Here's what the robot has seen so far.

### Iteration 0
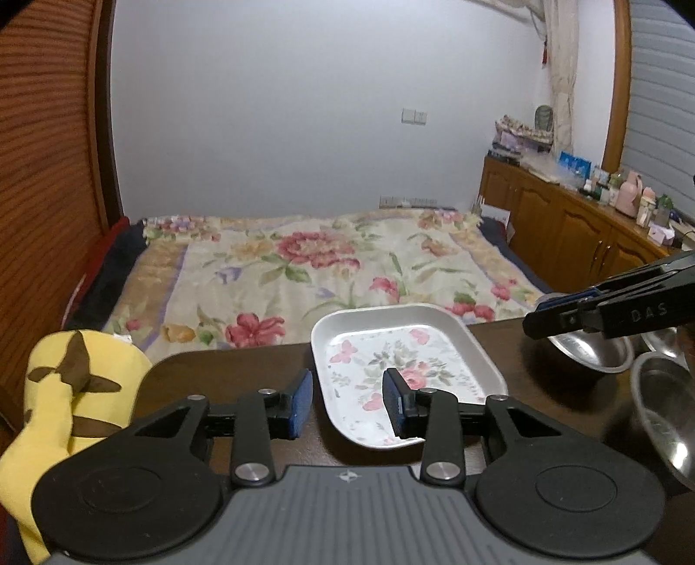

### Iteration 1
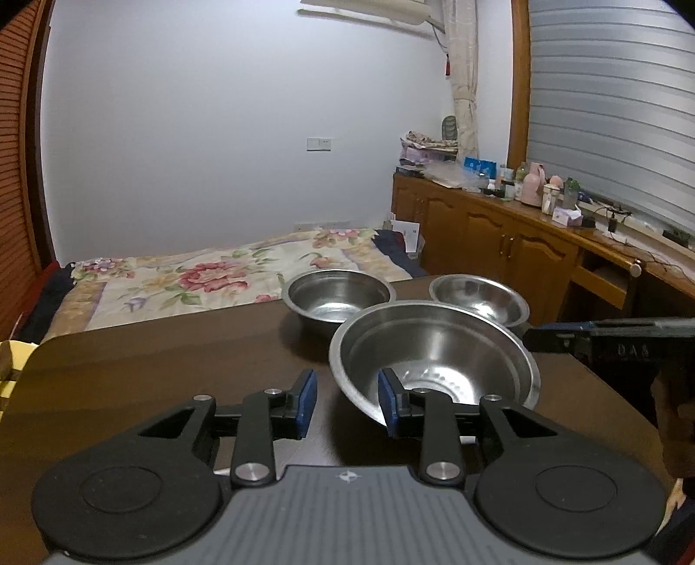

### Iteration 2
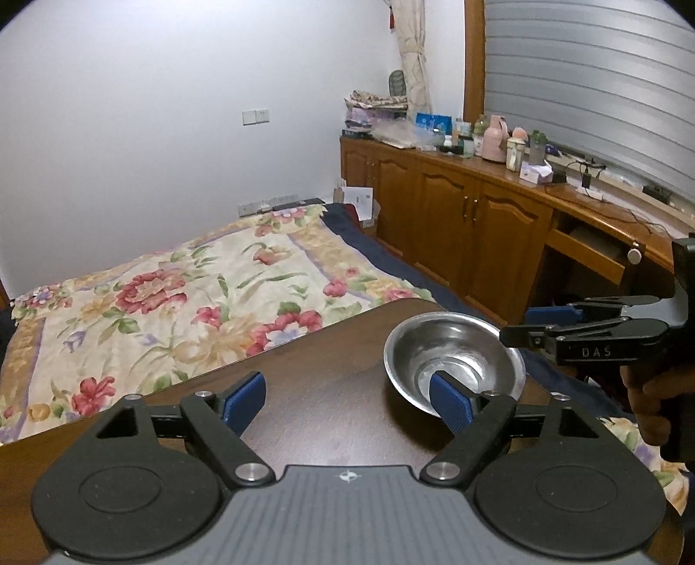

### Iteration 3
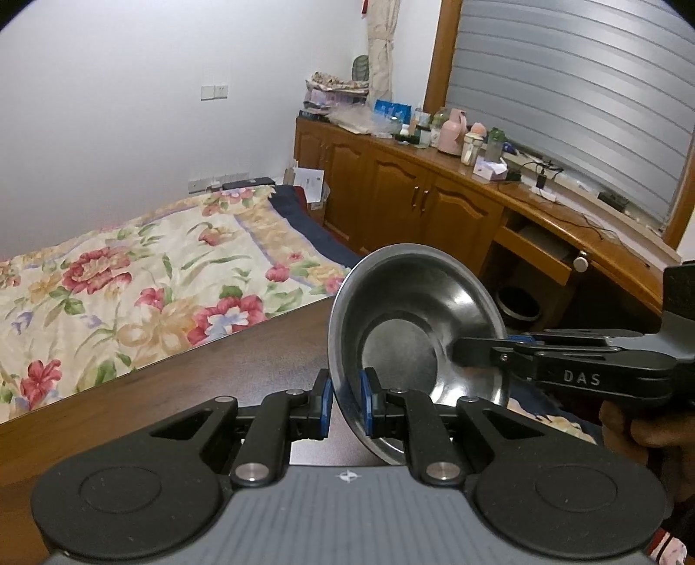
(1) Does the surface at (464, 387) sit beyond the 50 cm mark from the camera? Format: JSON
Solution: {"value": false}
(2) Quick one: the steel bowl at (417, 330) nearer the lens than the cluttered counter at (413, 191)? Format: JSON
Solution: {"value": true}
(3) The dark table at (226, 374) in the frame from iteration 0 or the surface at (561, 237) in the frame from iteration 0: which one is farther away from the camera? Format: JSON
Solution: {"value": "surface at (561, 237) in the frame from iteration 0"}
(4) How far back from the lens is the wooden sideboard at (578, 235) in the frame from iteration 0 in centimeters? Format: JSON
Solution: {"value_cm": 130.4}
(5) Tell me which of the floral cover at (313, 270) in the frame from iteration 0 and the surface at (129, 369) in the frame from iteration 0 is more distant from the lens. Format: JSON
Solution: {"value": "floral cover at (313, 270) in the frame from iteration 0"}
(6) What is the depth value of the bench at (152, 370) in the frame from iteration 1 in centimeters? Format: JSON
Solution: {"value_cm": 28.8}
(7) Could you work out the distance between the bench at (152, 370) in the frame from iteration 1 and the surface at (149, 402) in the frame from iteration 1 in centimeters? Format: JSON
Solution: {"value_cm": 4.9}
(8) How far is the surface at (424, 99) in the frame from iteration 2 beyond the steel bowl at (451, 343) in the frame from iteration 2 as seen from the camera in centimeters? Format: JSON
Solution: {"value_cm": 134.0}
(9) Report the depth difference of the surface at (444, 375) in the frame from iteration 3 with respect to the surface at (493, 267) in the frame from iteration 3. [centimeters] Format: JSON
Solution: {"value_cm": -107.8}
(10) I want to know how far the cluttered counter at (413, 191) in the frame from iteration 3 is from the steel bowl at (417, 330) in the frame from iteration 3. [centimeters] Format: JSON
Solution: {"value_cm": 128.0}
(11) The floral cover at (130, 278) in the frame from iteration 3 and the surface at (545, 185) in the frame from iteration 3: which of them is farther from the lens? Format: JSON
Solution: {"value": "surface at (545, 185) in the frame from iteration 3"}
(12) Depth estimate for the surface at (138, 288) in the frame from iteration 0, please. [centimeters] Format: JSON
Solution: {"value_cm": 72.6}
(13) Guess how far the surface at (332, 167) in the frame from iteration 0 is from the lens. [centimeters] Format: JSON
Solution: {"value_cm": 185.4}
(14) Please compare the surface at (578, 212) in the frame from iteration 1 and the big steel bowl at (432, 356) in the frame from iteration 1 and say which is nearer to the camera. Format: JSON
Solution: {"value": "big steel bowl at (432, 356) in the frame from iteration 1"}
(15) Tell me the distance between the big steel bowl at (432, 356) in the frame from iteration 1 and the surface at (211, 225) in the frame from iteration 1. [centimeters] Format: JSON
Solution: {"value_cm": 197.5}
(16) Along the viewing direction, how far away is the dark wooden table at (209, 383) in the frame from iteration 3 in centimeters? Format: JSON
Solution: {"value_cm": 28.8}
